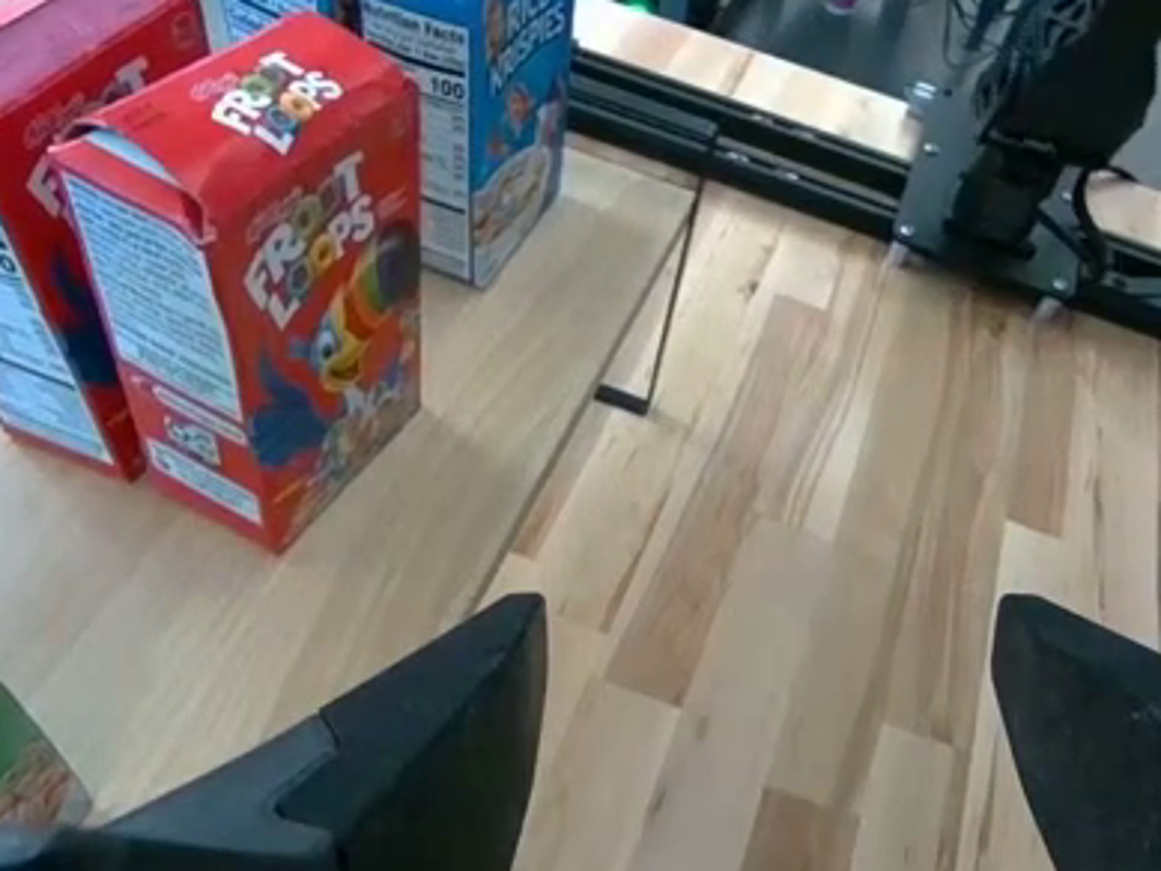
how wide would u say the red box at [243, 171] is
3.1 in
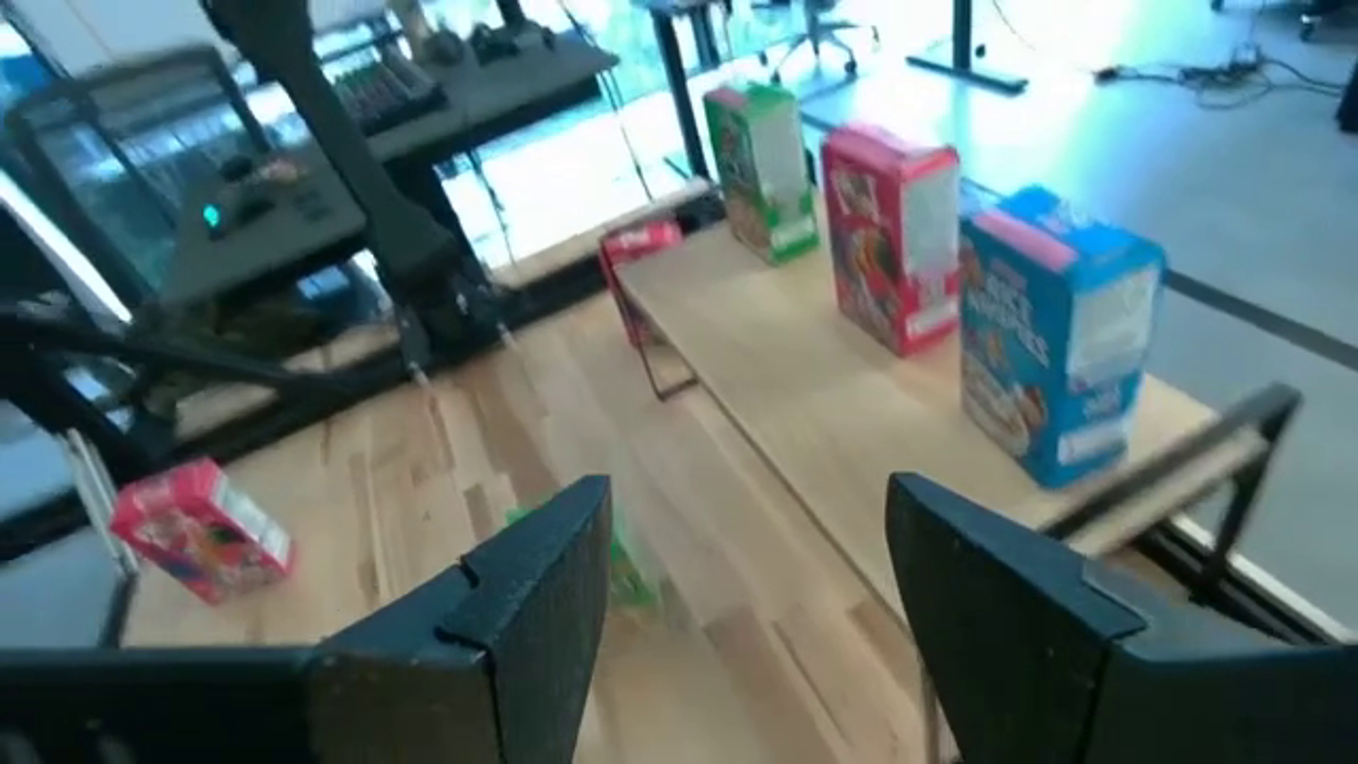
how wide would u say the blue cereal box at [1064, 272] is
3.1 in
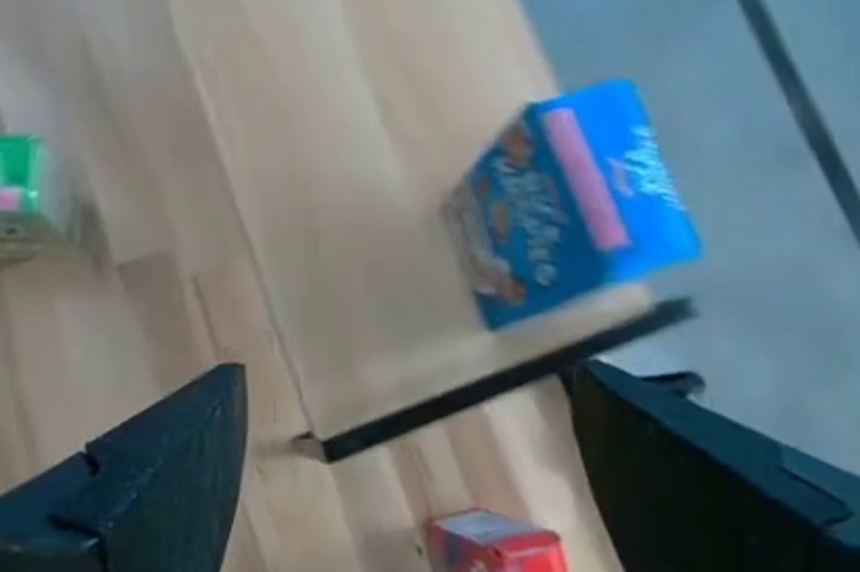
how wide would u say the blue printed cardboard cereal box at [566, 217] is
2.7 in
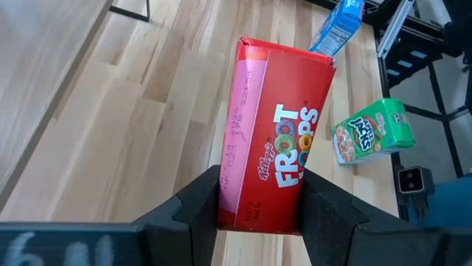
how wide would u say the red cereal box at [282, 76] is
1.2 in
